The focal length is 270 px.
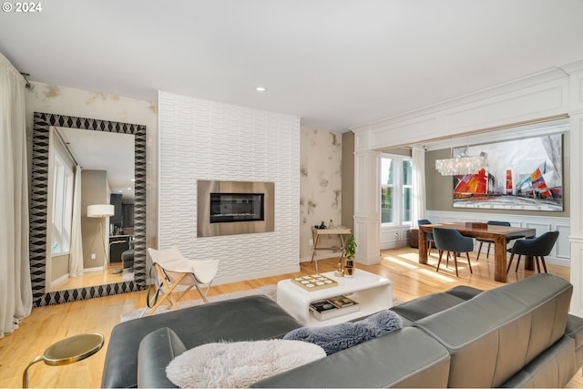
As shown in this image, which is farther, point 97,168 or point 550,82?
point 97,168

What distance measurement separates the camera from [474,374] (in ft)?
2.84

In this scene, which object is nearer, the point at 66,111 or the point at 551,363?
the point at 551,363

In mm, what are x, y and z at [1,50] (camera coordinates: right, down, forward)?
(-2547, -1263, 2396)

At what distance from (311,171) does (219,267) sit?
2.45 metres

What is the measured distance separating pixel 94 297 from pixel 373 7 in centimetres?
408

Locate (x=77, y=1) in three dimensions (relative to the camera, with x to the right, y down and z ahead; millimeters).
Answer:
(-1413, -1278, 1807)

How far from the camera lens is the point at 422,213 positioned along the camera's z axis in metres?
6.88

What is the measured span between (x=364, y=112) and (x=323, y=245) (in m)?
2.53

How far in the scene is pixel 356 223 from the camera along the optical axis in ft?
17.0

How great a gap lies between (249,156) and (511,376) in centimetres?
354

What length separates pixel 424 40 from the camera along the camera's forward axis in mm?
2230

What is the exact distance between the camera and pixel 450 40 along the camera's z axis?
7.30 feet

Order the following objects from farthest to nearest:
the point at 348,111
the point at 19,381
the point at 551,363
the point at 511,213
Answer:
the point at 511,213, the point at 348,111, the point at 19,381, the point at 551,363

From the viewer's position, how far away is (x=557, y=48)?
2.35m

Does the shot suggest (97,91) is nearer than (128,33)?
No

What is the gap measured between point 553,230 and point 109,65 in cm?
717

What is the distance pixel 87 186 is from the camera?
10.8ft

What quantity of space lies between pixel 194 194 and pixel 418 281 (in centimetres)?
340

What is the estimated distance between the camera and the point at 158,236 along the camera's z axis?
136 inches

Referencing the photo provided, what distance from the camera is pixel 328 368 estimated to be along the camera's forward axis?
69cm

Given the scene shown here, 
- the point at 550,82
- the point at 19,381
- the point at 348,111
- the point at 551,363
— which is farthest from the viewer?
the point at 348,111

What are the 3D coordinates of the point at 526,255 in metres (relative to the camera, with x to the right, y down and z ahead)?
(3.65, 0.95, 4.23)
